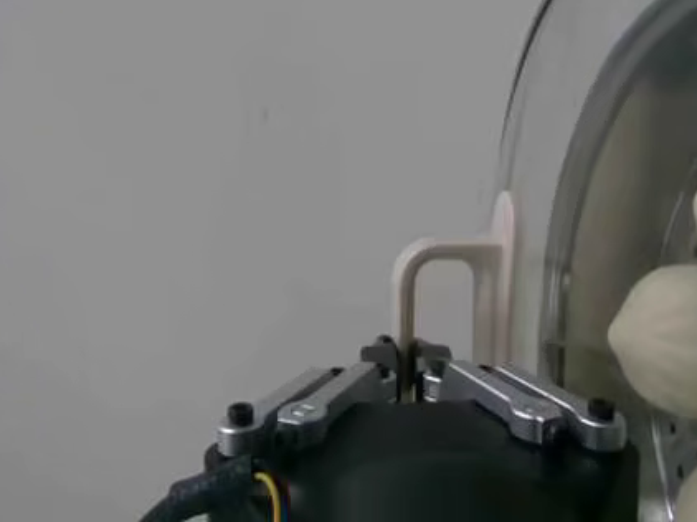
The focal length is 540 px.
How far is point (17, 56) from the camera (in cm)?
55.7
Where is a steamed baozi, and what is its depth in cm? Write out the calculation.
Position in the image: (676, 331)
Edges: (678, 266), (678, 415)
Apparent span = 415 − 266 = 149 px
True span ≈ 7.4 cm
Distance from the camera = focal length × true span ÷ apparent span = 540 × 7.4 ÷ 149 = 26.8 cm
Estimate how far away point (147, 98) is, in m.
0.55
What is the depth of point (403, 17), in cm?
55.3
